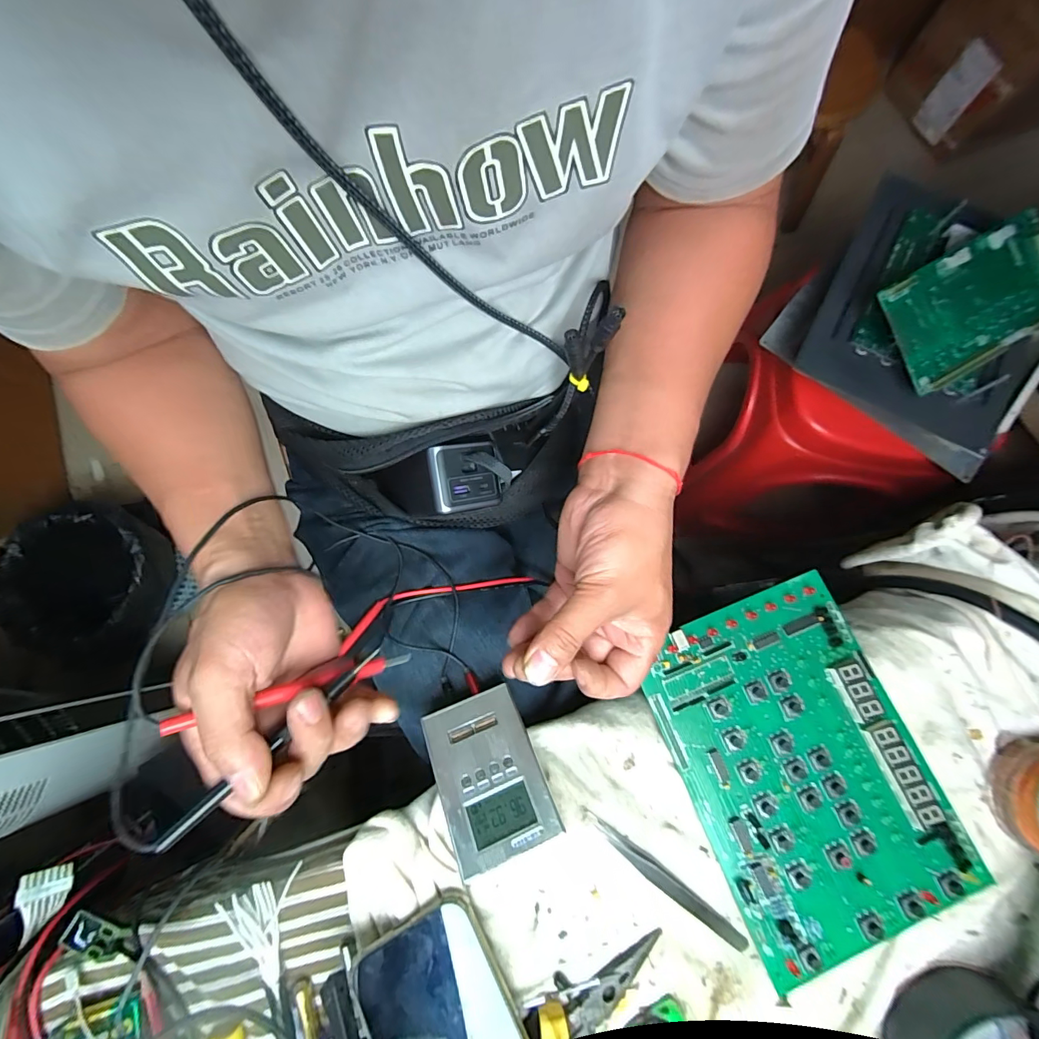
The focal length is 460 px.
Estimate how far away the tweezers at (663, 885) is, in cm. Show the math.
Edge pixels: (587, 815), (749, 947)
True size across the line of sight: about 13.6 cm
Size in pixels = sqrt((749 - 587)^2 + (947 - 815)^2) = 209 px
Depth = focal length * true size / size in pixels = 460 * 13.6 / 209 = 29.9 cm
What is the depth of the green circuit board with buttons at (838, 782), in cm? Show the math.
Edge pixels: (711, 612), (887, 939)
True size across the line of sight: about 25.1 cm
Size in pixels = sqrt((887 - 711)^2 + (939 - 612)^2) = 371 px
Depth = focal length * true size / size in pixels = 460 * 25.1 / 371 = 31.1 cm
